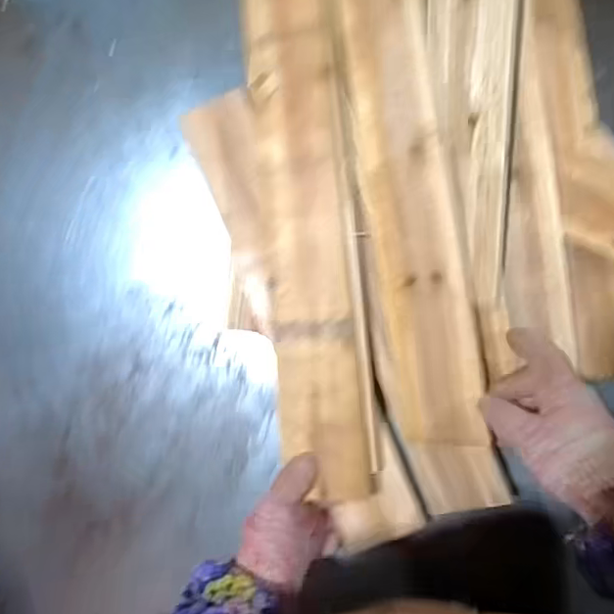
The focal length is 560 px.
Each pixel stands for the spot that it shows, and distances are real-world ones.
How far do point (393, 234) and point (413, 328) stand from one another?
3.55 inches

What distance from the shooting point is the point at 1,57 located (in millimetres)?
635

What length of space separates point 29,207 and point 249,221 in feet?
0.901

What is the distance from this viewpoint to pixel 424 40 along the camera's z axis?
50.9cm

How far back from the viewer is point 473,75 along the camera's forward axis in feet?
1.615

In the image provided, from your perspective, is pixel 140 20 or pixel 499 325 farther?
pixel 140 20

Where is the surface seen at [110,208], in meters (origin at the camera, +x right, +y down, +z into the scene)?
(-0.228, -0.115, 0.632)

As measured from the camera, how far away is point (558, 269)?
0.526 meters

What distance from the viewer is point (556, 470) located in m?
0.437

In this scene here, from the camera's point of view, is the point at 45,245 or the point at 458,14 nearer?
the point at 458,14

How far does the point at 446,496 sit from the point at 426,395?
0.344 feet

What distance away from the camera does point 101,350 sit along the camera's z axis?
62.9 centimetres

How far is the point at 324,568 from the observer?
1.902 feet

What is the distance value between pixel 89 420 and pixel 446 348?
0.395m

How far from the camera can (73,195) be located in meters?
0.634

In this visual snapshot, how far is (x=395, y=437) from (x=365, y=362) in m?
0.086

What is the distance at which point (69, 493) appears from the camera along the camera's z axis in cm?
61.6

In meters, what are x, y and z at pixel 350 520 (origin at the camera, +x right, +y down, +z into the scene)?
(0.042, 0.209, 0.566)

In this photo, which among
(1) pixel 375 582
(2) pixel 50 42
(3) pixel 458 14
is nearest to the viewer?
(3) pixel 458 14

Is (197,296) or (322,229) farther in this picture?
(197,296)

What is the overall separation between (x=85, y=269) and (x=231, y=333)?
18.8cm

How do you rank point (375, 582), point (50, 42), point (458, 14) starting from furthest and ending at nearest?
point (50, 42)
point (375, 582)
point (458, 14)

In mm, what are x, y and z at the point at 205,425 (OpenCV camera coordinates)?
(-112, 128, 615)
